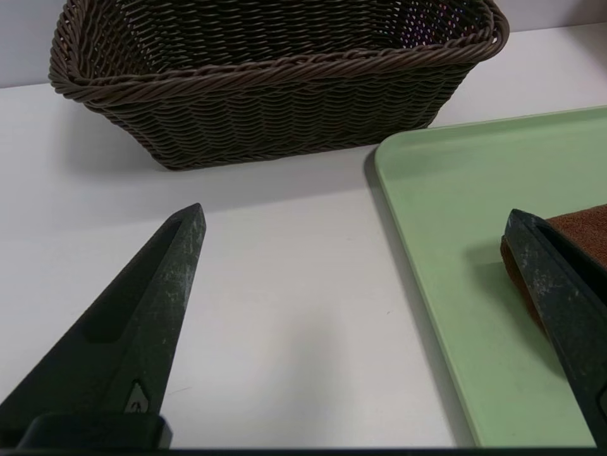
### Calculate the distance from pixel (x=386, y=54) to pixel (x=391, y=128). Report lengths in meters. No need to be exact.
0.08 meters

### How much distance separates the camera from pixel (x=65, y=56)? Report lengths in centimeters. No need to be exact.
26 centimeters

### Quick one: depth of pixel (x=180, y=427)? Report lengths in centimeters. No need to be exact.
22 centimeters

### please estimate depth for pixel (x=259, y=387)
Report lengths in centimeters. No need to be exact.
23 centimeters

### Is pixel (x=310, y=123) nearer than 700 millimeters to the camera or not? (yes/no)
yes

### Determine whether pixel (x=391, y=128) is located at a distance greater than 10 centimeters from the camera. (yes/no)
yes

